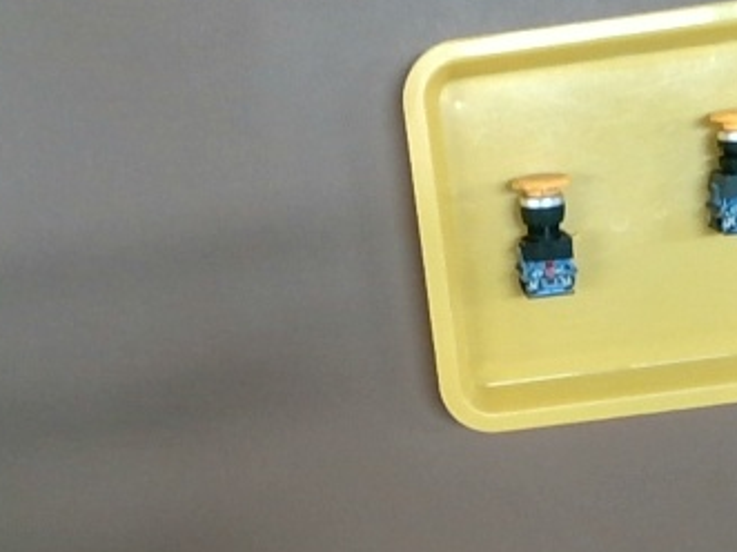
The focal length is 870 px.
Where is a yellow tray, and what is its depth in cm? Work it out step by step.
Location: (686, 314)
Edges: (658, 14), (708, 404)
Apparent span = sqrt((708 - 658)^2 + (404 - 14)^2) = 393 px
True span ≈ 26.2 cm
Depth = focal length * true span / apparent span = 870 * 26.2 / 393 = 58.0 cm
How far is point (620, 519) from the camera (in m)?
0.637
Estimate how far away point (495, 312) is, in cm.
60.7
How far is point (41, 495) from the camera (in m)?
0.644
